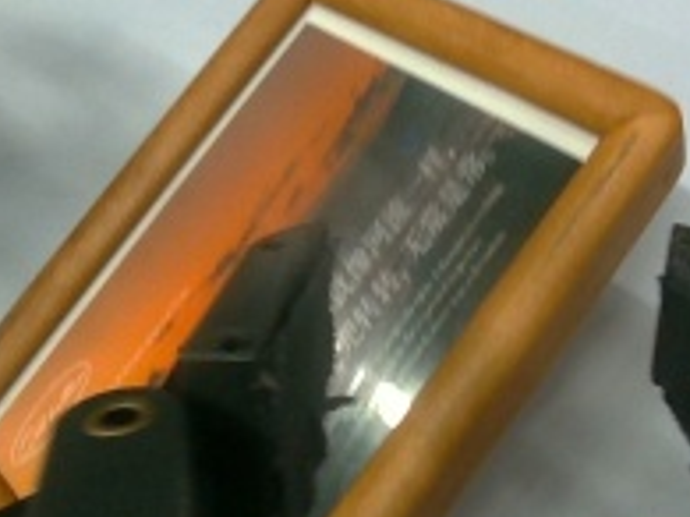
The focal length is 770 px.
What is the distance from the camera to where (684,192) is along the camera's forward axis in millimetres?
207

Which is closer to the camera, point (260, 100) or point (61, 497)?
point (61, 497)

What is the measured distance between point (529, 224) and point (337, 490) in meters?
0.066

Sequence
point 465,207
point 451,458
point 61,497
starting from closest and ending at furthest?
point 61,497 < point 451,458 < point 465,207

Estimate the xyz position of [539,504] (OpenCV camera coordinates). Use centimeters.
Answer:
(4.5, 5.6, 17.3)

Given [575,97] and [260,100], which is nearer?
[575,97]

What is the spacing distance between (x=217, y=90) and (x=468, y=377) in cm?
10.5

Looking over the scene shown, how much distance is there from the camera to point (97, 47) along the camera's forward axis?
315 millimetres

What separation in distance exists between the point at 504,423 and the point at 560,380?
44mm

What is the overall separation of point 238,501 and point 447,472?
7.8cm

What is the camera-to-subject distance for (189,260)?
0.192 metres

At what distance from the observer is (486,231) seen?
16.0 cm

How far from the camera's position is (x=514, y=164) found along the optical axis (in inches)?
6.39

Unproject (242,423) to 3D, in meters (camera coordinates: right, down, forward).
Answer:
(-0.009, 0.015, 0.073)

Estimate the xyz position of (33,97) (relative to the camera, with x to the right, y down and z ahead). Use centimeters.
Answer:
(-11.8, -6.2, 30.7)

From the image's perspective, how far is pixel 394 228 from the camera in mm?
171

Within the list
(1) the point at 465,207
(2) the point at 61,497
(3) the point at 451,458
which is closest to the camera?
(2) the point at 61,497

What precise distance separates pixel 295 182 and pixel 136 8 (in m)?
0.176

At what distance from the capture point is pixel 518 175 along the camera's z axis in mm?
161

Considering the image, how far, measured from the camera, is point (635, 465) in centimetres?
17.2

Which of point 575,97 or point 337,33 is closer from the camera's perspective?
point 575,97

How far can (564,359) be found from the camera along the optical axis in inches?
7.52

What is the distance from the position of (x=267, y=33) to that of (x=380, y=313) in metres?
0.087
